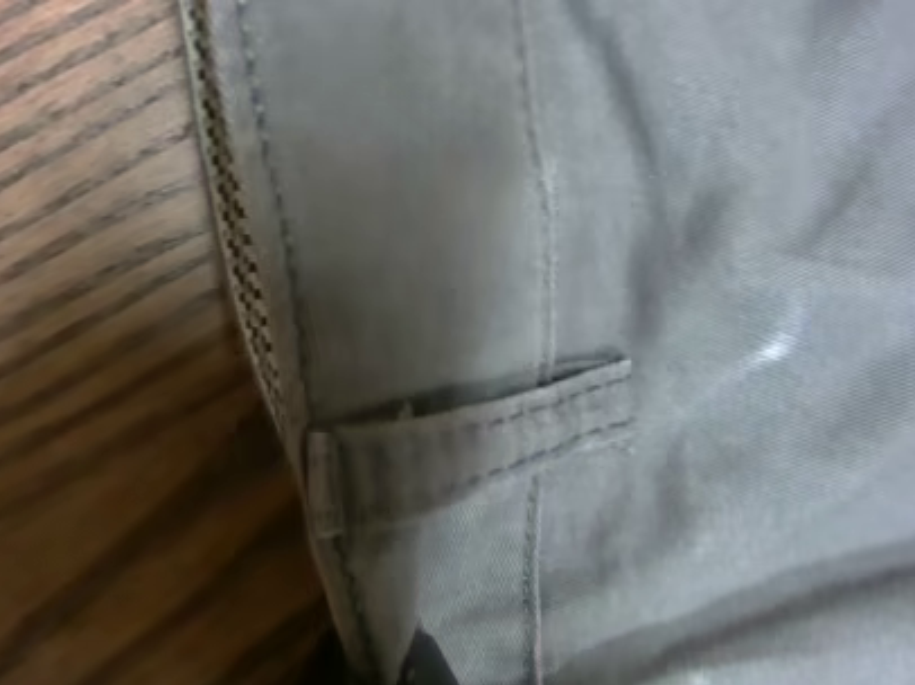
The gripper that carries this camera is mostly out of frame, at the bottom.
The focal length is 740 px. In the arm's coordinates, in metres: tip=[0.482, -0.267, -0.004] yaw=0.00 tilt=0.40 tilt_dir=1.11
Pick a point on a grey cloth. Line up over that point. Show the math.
Grey cloth: pixel (661, 244)
Spot straight below the gripper: (368, 650)
Offset right in the picture ≈ 0.040 m
Offset up in the picture ≈ 0.056 m
Picture right, in the arm's axes = (cos(yaw), sin(yaw)) = (cos(0.00), sin(0.00)) = (1.000, 0.000)
Picture up, in the arm's axes = (-sin(yaw), cos(yaw)) = (0.000, 1.000)
Move = offset right × picture right + offset up × picture up = 0.040 × (1.000, 0.000) + 0.056 × (0.000, 1.000) = (0.040, 0.056) m
Target = tip + move = (0.482, -0.267) + (0.040, 0.056) = (0.522, -0.211) m
Distance to move = √(0.040² + 0.056²) = 0.069 m
Lined up already (within 0.02 m)? 0.069 ≥ 0.02, so no
